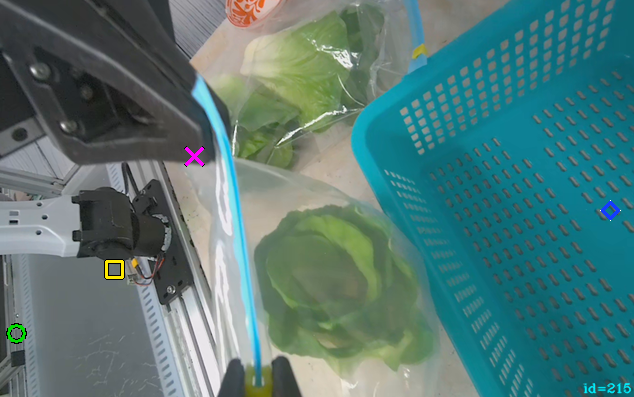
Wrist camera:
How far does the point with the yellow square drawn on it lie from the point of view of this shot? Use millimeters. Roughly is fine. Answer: 516 mm
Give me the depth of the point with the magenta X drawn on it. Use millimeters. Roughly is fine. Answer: 98 mm
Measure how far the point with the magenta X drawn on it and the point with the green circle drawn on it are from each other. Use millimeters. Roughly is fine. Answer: 845 mm
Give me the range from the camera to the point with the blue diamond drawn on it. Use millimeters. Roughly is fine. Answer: 304 mm
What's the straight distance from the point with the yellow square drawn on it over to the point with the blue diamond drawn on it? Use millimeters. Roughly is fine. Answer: 643 mm
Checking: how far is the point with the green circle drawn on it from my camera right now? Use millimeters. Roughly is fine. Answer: 597 mm
